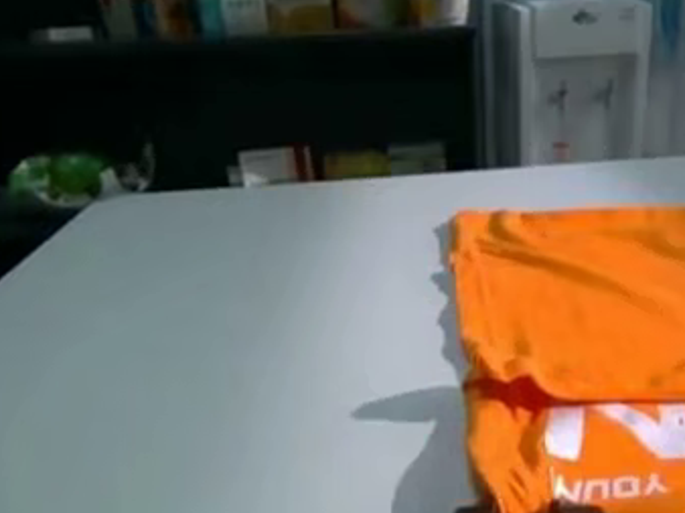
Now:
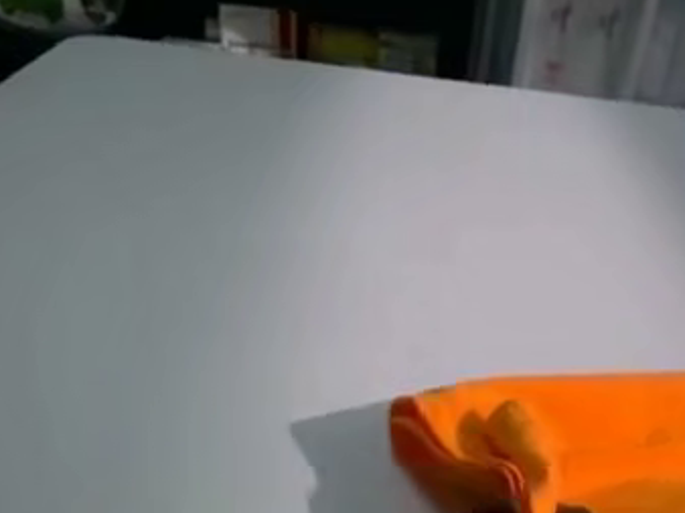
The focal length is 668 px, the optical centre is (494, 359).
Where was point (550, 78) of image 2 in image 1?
[558, 156]
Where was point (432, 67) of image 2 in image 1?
[442, 167]
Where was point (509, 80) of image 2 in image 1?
[516, 163]
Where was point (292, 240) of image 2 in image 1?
[319, 353]
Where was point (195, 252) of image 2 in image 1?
[221, 383]
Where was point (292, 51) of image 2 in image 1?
[309, 180]
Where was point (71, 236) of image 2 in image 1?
[97, 388]
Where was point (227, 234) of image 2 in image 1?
[253, 358]
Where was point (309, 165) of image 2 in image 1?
[328, 276]
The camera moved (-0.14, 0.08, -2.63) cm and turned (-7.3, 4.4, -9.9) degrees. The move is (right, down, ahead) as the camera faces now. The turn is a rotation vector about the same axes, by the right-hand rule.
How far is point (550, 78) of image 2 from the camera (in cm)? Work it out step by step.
Same point in image 1: (558, 156)
Lens distortion: small
With the camera's turn undone = (558, 156) rotated by (7.3, -4.4, 9.9) degrees = (551, 71)
Disparity in y = 71 − 78 = -7 px, too small to triangulate
Depth by eye ≈ 152.6 cm
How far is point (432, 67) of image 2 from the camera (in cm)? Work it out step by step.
Same point in image 1: (442, 167)
Lens distortion: small
With the camera's turn undone = (442, 167) rotated by (7.3, -4.4, 9.9) degrees = (430, 58)
Disparity in y = 58 − 67 = -9 px, too small to triangulate
Depth by eye ≈ 167.5 cm
